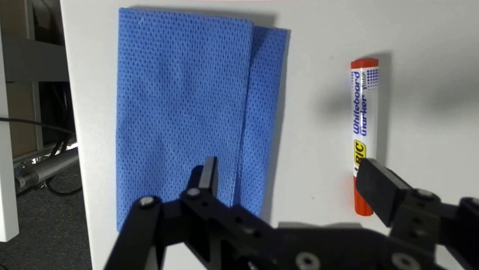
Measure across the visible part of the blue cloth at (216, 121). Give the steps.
True size ≈ 13.2 cm
Edge pixels: (116, 119), (273, 123)
Size in pixels = √((273 - 116)² + (123 - 119)²) = 157 px
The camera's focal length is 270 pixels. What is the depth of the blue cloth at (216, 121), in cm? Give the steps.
Depth = focal length · true size / size in pixels = 270 · 13.2 / 157 = 22.7 cm
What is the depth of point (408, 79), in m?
0.23
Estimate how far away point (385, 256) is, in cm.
7.4
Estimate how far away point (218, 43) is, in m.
0.21
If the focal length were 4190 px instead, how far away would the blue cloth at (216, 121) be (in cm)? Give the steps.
Depth = focal length · true size / size in pixels = 4190 · 13.2 / 157 = 352.3 cm
